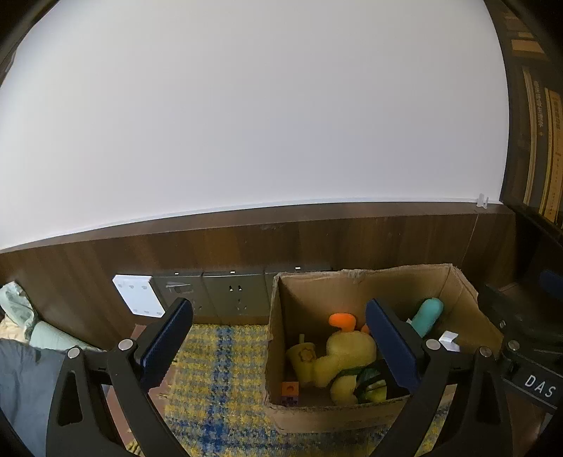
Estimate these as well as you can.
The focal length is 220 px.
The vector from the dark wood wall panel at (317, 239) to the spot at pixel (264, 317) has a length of 6 in.
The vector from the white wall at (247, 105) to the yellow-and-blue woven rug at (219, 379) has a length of 14 in.
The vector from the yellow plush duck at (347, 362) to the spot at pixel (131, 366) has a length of 9 in.
